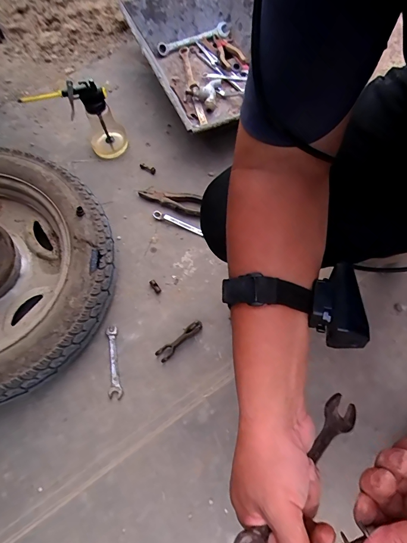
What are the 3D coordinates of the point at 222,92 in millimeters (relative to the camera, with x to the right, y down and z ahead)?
(43, -402, 751)

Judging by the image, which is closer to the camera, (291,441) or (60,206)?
(291,441)

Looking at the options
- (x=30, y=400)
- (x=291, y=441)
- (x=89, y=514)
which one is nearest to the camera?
(x=291, y=441)

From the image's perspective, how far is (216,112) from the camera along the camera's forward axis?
74.4cm

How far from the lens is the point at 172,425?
0.516 metres

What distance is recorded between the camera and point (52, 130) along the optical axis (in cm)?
75.6

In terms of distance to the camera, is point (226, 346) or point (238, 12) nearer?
point (226, 346)

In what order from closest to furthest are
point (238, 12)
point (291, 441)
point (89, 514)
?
point (291, 441)
point (89, 514)
point (238, 12)

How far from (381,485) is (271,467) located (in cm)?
7.7

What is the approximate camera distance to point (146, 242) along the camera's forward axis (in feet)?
2.121

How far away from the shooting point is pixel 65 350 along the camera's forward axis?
1.655 feet

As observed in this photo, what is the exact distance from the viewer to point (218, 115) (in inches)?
29.28

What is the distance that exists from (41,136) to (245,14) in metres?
0.555

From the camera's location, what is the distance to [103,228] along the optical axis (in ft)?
1.863

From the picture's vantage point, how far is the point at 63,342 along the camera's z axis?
1.636ft

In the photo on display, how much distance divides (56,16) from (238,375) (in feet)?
2.934

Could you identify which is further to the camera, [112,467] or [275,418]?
[112,467]

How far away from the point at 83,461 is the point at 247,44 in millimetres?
923

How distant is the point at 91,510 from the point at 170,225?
475mm

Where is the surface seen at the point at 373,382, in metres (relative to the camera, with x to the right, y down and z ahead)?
(0.270, 0.177, 0.532)

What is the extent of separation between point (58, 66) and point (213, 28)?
0.380 metres

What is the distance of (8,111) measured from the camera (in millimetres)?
770

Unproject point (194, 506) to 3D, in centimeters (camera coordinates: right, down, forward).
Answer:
(-1.2, 33.2, 47.2)
